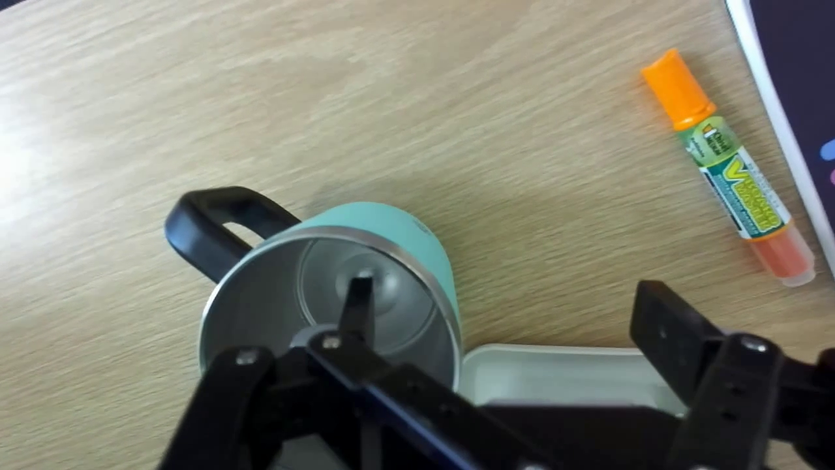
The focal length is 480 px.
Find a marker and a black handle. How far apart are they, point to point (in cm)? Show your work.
Marker: at (758, 213), depth ≈ 23.3 cm
Black handle: at (210, 247), depth ≈ 18.0 cm
Gap in the image plane ≈ 24.4 cm
Depth gap = 23.3 - 18.0 = 5.3 cm
Total distance = √(gap in the image plane² + depth gap²) = √(24.4² + 5.3²) = 25.0 cm
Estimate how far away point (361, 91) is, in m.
0.248
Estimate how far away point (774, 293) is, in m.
0.261
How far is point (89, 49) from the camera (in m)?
0.247
